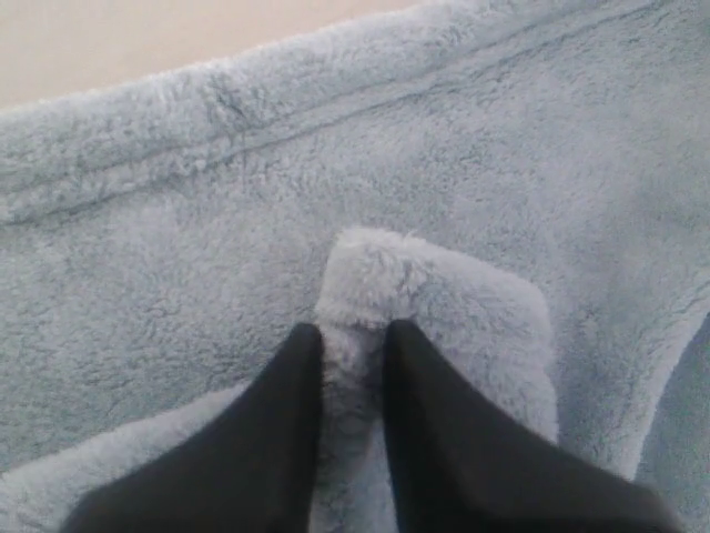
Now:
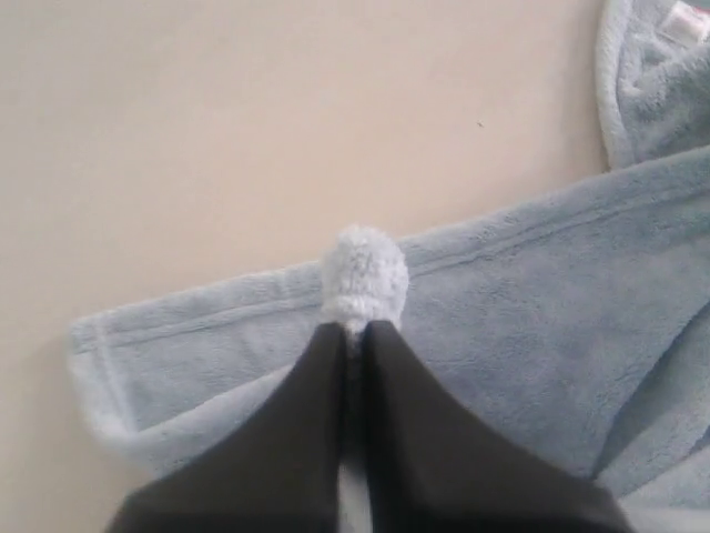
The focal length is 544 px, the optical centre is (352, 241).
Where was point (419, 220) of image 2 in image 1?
[316, 2]
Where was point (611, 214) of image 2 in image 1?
[660, 2]
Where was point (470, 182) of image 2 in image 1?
out of view
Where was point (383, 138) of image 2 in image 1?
out of view
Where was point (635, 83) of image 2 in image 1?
out of view
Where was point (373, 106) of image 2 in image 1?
out of view
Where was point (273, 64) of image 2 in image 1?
out of view
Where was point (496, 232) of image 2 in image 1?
[469, 33]
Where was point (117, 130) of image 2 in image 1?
out of view
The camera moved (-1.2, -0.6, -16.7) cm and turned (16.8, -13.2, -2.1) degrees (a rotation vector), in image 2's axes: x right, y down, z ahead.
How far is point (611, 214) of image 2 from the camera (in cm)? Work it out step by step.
Match in image 1: (660, 2)
Lens distortion: small
Without the rotation = (660, 2) rotated by (-16.8, 13.2, 2.1) degrees = (823, 165)
Parallax in x = 823 - 611 = 212 px
Pixels from centre = 823 - 352 = 471 px
Depth = (focal length * move right - pixels from centre * move ahead) / parallax = (544 * (-1.2) - 471 * (-16.7)) / 212 = (-652.8 - (-7865.7)) / 212 = 7212.9 / 212 = 34.0 cm
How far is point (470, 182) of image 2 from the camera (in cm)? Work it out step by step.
Match in image 1: out of view, so can't triangulate
Depth by eye ≈ 34.1 cm
